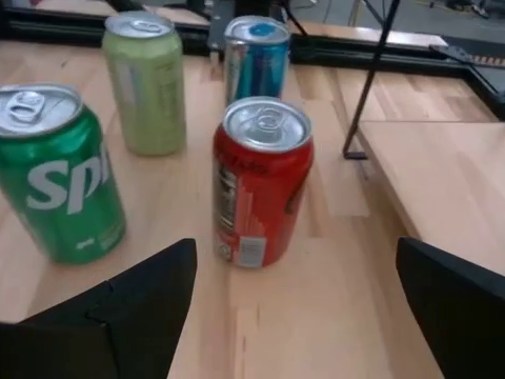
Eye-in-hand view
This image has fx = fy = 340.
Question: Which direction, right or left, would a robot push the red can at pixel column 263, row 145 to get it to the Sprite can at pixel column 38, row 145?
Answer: Left

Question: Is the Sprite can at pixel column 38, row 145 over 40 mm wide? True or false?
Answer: True

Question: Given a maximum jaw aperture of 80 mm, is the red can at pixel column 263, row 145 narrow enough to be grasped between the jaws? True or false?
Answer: True

